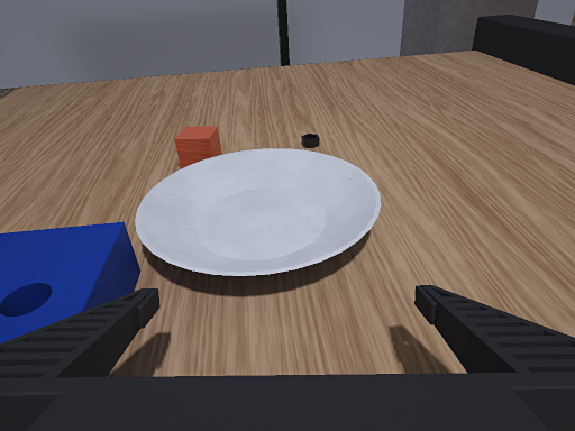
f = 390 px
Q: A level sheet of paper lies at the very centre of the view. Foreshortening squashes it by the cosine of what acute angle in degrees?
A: 57 degrees
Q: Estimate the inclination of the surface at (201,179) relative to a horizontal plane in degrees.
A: 32 degrees
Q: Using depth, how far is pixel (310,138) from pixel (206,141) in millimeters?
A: 108 millimetres
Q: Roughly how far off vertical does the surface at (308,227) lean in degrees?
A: 90 degrees
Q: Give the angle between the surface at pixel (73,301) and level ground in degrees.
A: 0 degrees
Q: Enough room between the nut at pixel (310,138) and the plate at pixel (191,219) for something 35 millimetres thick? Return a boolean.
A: True
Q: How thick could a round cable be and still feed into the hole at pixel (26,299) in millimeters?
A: 21 millimetres
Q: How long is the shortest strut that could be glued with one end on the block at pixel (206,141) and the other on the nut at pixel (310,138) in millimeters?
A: 79 millimetres
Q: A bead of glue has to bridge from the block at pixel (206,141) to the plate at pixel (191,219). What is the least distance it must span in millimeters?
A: 20 millimetres
